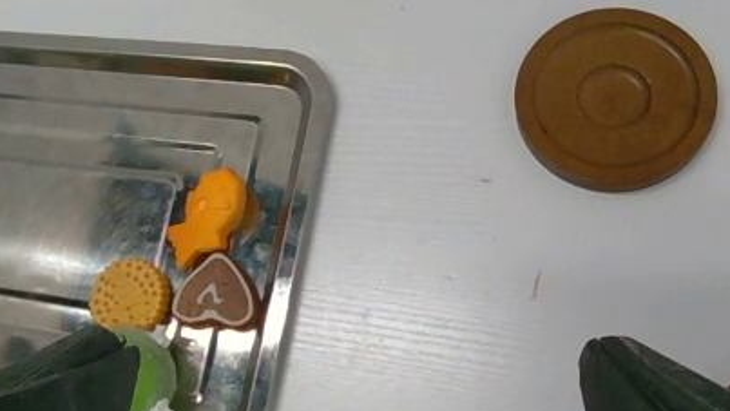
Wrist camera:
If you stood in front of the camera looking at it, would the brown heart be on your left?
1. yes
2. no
2.
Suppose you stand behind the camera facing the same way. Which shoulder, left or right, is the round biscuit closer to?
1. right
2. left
2.
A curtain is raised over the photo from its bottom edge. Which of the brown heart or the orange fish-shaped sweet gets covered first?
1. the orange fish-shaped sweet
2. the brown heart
2.
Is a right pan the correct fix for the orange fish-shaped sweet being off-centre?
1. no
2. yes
1.
